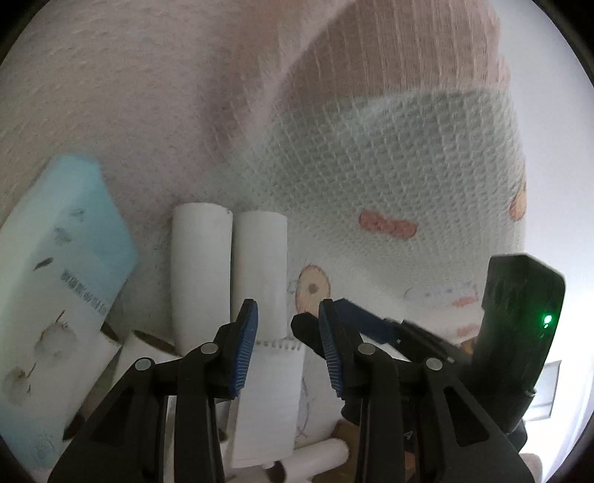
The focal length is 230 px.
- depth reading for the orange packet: Not found
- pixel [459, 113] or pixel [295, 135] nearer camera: Pixel [459, 113]
